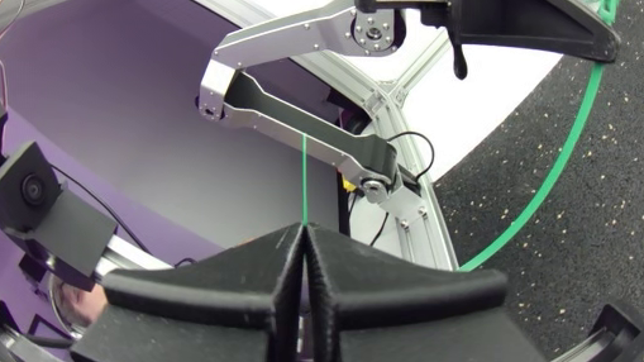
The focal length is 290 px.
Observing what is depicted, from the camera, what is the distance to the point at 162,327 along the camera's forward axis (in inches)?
1.44

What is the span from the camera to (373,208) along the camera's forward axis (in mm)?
635

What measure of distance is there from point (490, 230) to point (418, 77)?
1.673 feet

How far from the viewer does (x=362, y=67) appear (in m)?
0.742

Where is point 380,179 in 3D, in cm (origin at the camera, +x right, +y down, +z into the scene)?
(8.4, -0.2, 40.9)

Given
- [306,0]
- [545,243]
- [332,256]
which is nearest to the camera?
[332,256]

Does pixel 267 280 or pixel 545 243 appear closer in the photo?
pixel 267 280

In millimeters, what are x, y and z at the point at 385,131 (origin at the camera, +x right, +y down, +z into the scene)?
(156, -121, 686)

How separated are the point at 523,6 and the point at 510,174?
0.337m

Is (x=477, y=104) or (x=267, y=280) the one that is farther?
(x=477, y=104)

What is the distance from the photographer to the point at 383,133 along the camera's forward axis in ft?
2.253

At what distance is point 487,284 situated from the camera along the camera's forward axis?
0.041m

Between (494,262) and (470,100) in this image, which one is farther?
(470,100)

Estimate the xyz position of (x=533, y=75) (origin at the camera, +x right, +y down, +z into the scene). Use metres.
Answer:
(0.377, -0.173, 0.381)

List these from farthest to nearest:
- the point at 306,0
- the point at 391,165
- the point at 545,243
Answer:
the point at 306,0, the point at 391,165, the point at 545,243

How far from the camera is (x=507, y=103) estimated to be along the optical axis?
418mm

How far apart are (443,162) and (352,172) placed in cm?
21.7

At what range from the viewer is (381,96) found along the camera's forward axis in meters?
0.744

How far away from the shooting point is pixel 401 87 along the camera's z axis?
0.740m

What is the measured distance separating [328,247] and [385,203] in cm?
39.8

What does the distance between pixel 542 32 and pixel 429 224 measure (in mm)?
385

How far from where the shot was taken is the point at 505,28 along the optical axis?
3.89 inches

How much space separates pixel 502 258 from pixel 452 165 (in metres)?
0.220
